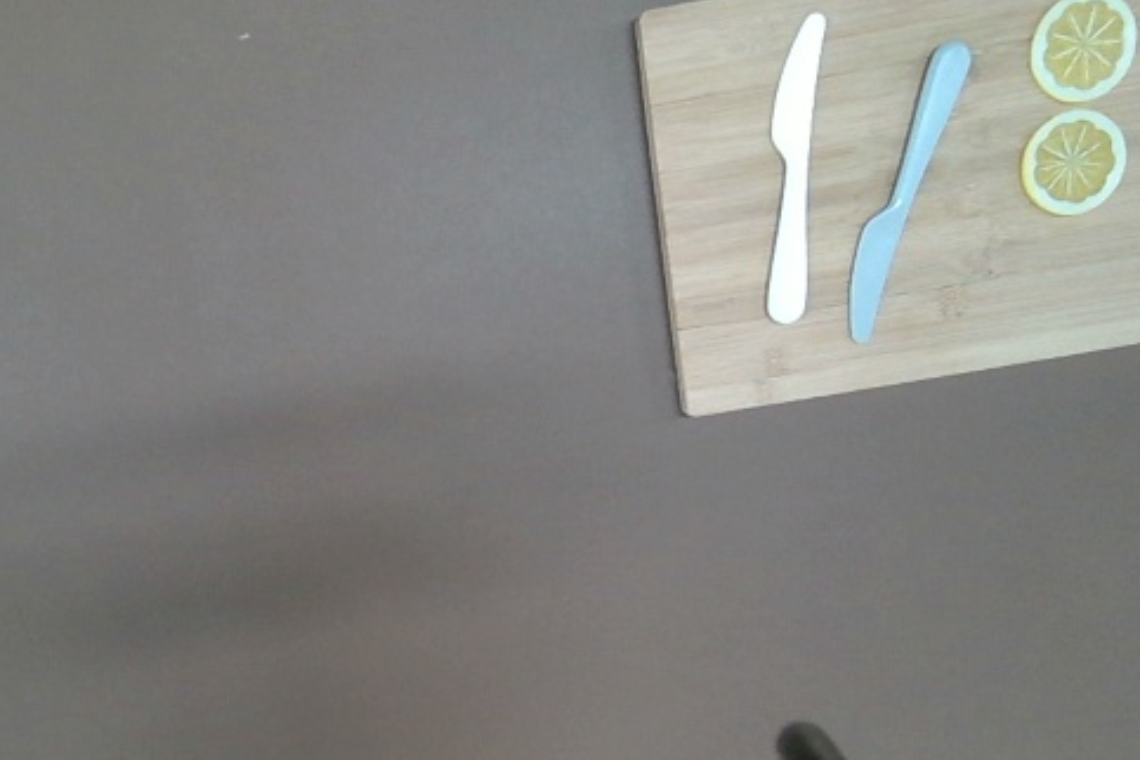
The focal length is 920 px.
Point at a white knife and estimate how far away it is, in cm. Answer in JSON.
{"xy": [801, 74], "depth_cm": 52.2}
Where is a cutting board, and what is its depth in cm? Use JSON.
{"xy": [999, 282], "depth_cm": 55.0}
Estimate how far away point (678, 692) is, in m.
0.620
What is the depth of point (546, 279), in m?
0.565
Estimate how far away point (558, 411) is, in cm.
58.2
